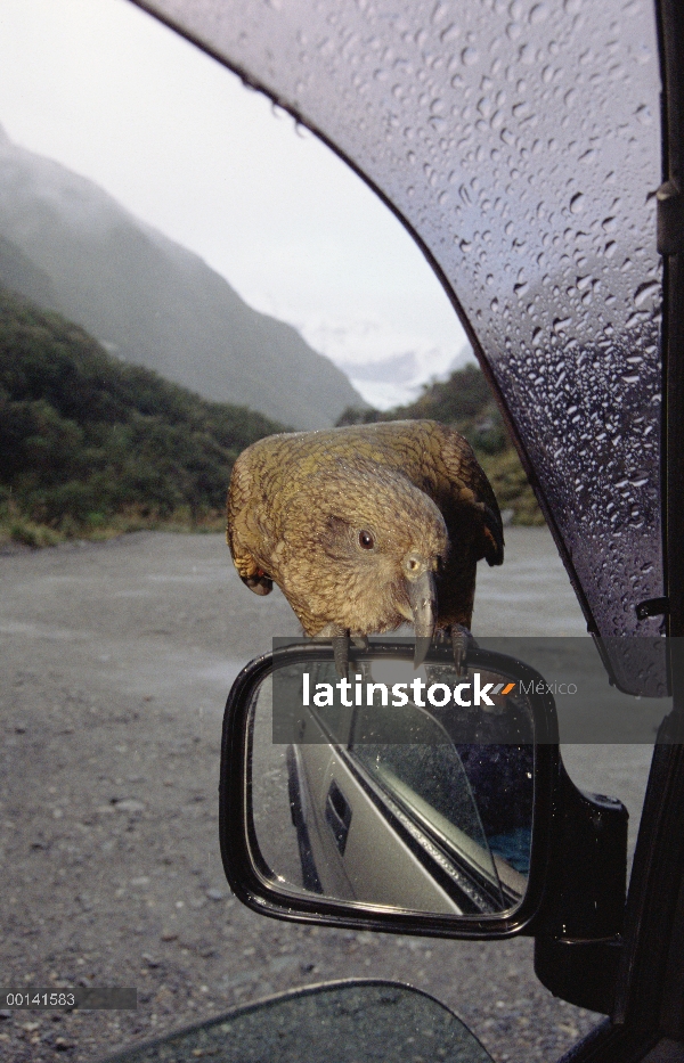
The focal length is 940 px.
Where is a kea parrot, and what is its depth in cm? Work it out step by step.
Pixel: (366, 530)
Opposite edges: (227, 505), (503, 555)
Size in pixels = √((503 − 227)² + (555 − 505)²) = 280 px
Physical size ≈ 19.9 cm
Distance = focal length × physical size ÷ size in pixels = 940 × 19.9 ÷ 280 = 66.8 cm
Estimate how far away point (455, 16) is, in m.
0.352
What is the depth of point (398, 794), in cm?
60.3
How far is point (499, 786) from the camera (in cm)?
50.2
